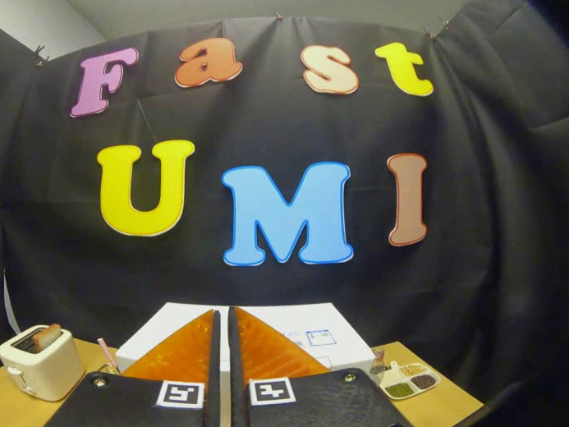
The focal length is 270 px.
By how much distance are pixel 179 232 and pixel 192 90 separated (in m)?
0.49

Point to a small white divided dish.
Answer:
(411, 379)

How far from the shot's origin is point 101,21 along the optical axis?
124.4cm

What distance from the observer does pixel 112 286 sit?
2.093 ft

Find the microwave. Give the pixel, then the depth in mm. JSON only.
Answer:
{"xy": [337, 337], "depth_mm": 431}

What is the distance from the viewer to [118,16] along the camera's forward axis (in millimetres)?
1253

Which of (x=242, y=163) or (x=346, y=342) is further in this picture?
(x=242, y=163)

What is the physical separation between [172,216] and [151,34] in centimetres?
83.2

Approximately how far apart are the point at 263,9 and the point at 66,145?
1.80 metres

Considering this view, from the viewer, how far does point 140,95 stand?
0.69 m

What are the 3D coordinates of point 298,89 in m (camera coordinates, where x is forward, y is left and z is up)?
(0.723, -0.060, 0.415)

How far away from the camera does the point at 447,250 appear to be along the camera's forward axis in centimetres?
73.9

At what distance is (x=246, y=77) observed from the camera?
0.71 m

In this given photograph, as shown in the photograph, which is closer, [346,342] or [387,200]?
[346,342]

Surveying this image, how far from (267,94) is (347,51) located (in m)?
0.38

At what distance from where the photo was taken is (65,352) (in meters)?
0.37

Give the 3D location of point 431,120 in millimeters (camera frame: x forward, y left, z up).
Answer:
(750, -512, 335)

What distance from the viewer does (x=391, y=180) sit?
2.366ft

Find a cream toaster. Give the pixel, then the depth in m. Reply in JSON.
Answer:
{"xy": [42, 360], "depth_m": 0.277}
